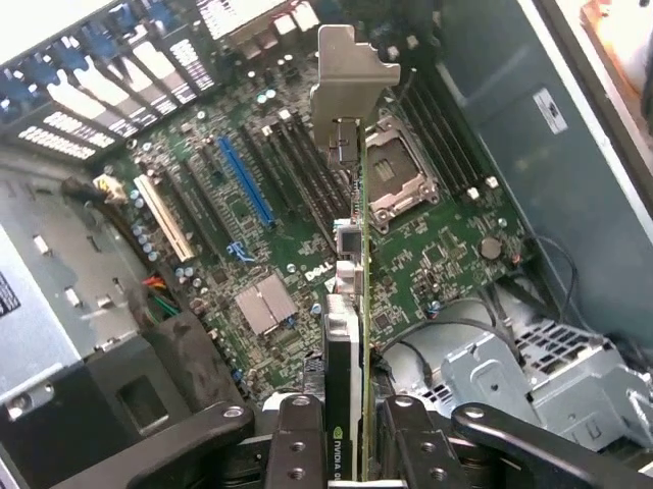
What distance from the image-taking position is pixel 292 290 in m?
0.377

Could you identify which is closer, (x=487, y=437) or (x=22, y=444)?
(x=487, y=437)

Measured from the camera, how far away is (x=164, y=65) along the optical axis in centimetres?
29.7

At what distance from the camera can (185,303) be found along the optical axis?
0.361 m

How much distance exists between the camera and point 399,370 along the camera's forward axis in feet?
1.288

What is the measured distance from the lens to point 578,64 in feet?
0.750

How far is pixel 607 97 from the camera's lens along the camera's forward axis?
22.9 cm

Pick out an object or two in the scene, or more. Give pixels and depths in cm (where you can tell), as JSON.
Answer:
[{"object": "motherboard", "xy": [256, 246], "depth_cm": 37.5}, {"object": "gpu", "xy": [352, 307]}]

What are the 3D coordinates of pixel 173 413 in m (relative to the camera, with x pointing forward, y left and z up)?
(0.252, 0.096, -0.104)

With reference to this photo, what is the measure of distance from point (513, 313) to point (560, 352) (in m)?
0.074

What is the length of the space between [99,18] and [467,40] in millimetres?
263

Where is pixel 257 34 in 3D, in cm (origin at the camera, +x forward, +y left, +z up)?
(35.6, 6.1, 19.2)

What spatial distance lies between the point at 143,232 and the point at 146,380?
0.165 meters

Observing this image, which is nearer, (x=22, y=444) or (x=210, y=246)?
(x=22, y=444)

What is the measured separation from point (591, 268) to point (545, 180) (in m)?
0.080

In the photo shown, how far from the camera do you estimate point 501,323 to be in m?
0.398

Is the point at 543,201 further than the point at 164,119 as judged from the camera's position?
No

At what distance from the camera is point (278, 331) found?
1.238 feet
